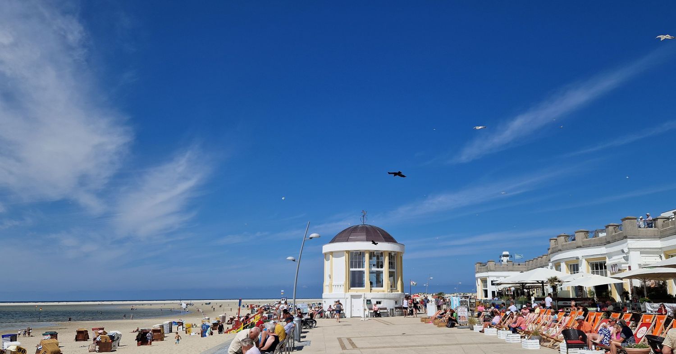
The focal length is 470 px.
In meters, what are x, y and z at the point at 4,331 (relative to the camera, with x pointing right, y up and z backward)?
(-29.42, -13.66, -41.44)

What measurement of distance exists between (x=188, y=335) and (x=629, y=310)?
25.0 metres

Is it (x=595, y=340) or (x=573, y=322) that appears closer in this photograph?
(x=595, y=340)

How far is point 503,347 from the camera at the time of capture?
40.5 ft

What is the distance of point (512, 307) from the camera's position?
16562 millimetres

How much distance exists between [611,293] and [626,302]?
4.43 m

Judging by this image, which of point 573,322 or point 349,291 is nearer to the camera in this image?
point 573,322

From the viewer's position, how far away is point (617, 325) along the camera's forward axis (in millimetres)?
9930

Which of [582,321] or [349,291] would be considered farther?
[349,291]

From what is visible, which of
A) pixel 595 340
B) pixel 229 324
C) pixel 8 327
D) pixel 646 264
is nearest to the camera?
pixel 595 340

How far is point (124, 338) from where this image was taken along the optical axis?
29984mm

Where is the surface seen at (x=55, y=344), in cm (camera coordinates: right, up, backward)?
(-1131, -671, -1881)

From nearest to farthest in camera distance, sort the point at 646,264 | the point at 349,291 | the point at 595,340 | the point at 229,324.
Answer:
the point at 595,340 → the point at 646,264 → the point at 349,291 → the point at 229,324

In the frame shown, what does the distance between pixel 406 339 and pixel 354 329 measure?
5.22 metres

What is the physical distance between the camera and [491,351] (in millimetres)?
11469

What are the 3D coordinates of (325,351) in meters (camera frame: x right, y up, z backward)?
(-0.35, -4.68, -12.62)

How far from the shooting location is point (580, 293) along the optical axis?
26734 millimetres

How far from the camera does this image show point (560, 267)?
95.4 ft

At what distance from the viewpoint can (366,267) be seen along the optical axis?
29922 millimetres

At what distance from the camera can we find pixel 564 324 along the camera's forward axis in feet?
42.1

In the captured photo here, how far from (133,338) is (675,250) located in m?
30.3

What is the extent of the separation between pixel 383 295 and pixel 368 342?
1590 cm

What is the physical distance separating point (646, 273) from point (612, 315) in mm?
3459
